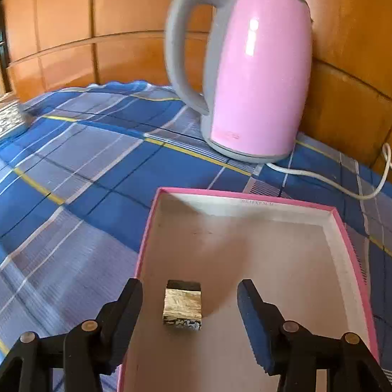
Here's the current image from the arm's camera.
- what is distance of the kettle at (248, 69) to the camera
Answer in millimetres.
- Roughly 190 millimetres.
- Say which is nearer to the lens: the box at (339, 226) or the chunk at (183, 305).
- Closer: the chunk
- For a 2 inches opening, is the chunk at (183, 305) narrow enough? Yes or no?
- Yes
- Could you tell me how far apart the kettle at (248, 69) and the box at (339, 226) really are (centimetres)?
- It's about 19 centimetres.
